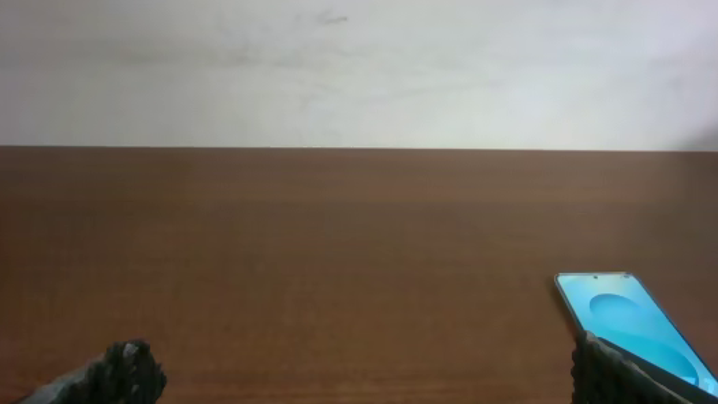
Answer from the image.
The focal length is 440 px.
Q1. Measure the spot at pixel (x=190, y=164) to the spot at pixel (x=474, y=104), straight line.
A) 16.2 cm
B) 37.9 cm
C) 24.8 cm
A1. B

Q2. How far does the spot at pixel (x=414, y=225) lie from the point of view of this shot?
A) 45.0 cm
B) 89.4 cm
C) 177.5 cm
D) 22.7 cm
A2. A

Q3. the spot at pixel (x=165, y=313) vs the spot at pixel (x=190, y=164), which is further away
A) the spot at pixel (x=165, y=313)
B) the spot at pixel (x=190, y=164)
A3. B

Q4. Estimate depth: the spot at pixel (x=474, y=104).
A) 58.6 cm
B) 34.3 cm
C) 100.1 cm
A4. A

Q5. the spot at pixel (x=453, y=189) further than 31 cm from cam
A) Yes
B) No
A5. A

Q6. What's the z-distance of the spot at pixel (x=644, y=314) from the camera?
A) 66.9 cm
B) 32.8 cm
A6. B

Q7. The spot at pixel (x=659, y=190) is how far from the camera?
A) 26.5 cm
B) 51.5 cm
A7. B

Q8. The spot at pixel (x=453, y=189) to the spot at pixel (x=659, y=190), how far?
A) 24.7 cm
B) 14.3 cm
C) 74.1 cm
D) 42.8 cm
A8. A

